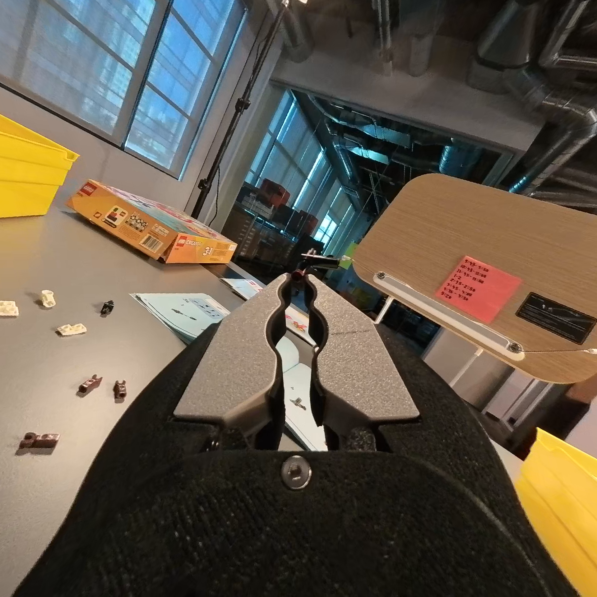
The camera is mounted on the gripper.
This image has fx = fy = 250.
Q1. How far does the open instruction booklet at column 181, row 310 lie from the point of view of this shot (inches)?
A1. 12.8

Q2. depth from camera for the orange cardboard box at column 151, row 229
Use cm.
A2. 42.2

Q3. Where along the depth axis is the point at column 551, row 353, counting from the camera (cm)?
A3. 30.6

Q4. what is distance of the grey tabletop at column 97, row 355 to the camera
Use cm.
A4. 19.5

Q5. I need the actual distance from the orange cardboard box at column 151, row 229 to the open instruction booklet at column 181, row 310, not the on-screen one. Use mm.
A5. 190

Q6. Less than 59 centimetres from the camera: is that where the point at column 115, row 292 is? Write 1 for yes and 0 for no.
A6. 1

